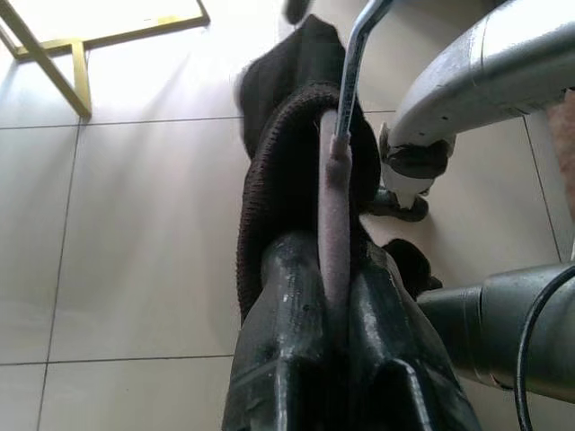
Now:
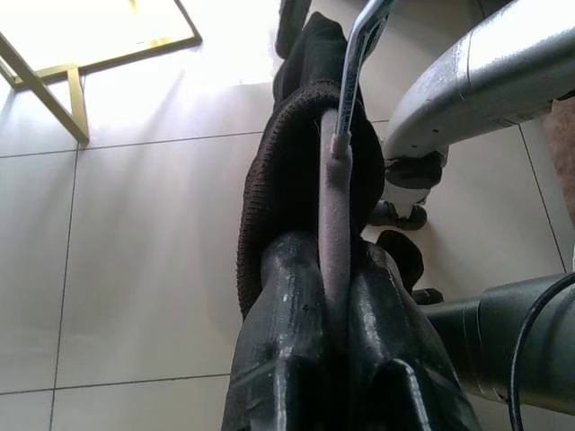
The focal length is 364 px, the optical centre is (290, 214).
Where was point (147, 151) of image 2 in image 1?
[151, 129]
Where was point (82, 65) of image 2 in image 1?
[86, 40]
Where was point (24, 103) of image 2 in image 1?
[27, 75]
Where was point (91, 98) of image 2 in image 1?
[94, 73]
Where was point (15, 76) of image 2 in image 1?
[19, 47]
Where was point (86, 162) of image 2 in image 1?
[88, 137]
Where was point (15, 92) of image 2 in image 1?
[18, 63]
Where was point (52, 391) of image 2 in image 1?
[45, 364]
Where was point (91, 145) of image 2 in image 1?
[93, 120]
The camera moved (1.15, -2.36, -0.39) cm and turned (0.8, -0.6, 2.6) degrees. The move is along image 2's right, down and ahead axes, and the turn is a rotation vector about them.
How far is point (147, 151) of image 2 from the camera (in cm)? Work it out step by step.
In image 1: (151, 129)
Lens distortion: small
With the camera's turn undone = (151, 129) rotated by (-0.8, 0.6, -2.6) degrees = (152, 141)
Disparity in y = 141 − 151 = -10 px
Pixels from centre = 141 − 214 = -73 px
Depth = (focal length × move down − pixels from centre × move ahead) ÷ disparity = (364 × (-2.36) − (-73) × (-0.39)) ÷ (-10) = (-859.04 − 28.47) ÷ (-10) = -887.51 ÷ (-10) = 88.8 cm
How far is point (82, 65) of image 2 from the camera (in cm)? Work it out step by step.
In image 1: (86, 40)
Lens distortion: small
With the camera's turn undone = (86, 40) rotated by (-0.8, 0.6, -2.6) degrees = (85, 56)
Disparity in y = 56 − 65 = -9 px, too small to triangulate
Depth ≈ 94.0 cm
